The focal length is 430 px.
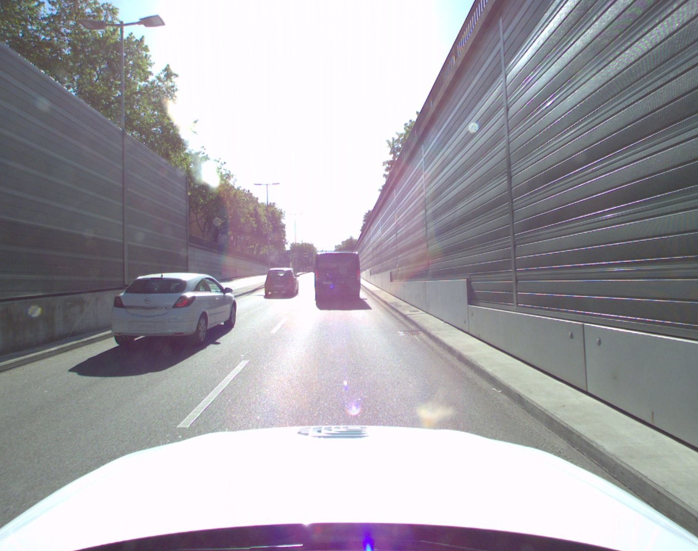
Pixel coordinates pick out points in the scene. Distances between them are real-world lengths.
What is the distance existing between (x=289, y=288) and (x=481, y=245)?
1503 centimetres

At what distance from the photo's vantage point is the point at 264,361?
705cm

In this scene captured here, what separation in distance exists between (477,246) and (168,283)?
571 centimetres

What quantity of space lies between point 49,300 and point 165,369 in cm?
342

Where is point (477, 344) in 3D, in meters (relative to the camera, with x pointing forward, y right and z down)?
(7.68, 2.23, 1.19)

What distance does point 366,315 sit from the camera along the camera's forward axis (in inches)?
533

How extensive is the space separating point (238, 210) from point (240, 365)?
63.4 metres

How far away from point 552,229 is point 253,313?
10.7 metres

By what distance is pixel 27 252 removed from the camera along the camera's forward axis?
7.54 metres

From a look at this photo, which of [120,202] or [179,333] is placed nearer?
[179,333]

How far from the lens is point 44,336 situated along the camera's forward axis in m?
7.77

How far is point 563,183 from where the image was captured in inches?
196

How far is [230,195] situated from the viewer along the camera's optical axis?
62918mm

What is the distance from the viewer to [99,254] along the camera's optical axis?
998 centimetres

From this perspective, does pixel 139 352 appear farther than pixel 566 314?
Yes

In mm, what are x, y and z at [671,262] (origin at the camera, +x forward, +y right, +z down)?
(3500, 2522, -102)

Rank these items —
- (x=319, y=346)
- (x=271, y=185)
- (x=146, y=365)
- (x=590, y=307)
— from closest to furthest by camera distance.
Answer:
(x=590, y=307)
(x=146, y=365)
(x=319, y=346)
(x=271, y=185)

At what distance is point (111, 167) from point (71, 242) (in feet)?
8.81

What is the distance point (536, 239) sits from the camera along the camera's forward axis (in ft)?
18.8

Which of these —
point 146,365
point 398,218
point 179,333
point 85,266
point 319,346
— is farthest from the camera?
point 398,218

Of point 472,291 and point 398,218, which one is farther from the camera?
point 398,218

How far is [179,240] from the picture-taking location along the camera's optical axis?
50.2 ft

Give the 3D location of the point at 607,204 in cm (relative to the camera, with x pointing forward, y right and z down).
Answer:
(424, 247, -68)
